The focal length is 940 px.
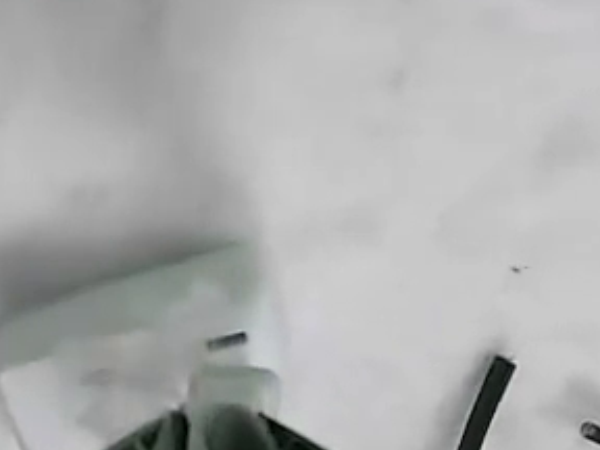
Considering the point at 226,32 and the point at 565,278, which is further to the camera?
the point at 565,278

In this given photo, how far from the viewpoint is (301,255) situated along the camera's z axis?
17.6 cm

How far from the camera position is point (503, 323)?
0.19 meters

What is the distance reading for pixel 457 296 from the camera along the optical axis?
0.607 feet

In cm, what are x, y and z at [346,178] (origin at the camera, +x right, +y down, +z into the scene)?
(0.9, -0.9, 17.3)

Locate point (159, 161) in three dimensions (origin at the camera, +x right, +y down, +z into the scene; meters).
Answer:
(-0.025, -0.011, 0.166)

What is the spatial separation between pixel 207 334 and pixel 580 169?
0.08 metres

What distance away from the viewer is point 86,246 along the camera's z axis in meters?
0.17

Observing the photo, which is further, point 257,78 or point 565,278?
point 565,278

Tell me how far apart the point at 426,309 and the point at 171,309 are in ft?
0.17

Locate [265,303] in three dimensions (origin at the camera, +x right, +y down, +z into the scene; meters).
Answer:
(-0.006, 0.015, 0.174)

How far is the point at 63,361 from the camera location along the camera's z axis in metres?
0.17

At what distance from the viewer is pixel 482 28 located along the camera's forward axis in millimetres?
168

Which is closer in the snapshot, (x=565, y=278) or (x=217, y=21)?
(x=217, y=21)

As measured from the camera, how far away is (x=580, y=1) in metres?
0.17

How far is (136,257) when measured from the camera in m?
0.17

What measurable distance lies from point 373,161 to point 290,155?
16 mm

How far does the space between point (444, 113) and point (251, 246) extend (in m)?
0.04

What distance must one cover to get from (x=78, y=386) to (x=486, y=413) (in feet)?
0.27

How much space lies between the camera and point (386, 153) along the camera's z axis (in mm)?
172

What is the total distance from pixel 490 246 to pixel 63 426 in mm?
87
